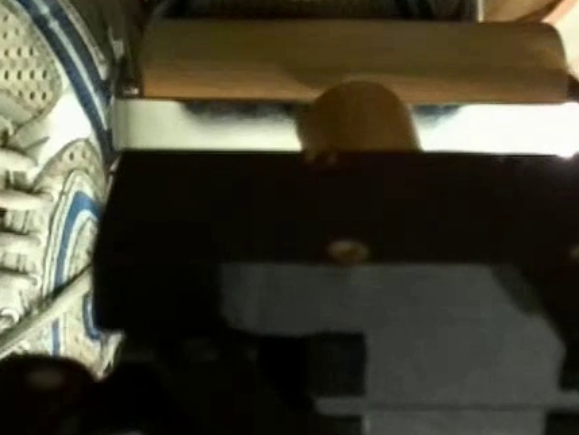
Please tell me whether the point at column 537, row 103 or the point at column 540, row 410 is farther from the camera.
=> the point at column 537, row 103
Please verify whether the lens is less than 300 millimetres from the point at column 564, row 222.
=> yes
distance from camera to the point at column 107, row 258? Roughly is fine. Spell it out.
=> one hundred twenty-three millimetres
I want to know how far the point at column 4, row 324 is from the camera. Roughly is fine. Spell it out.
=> three hundred thirty-one millimetres
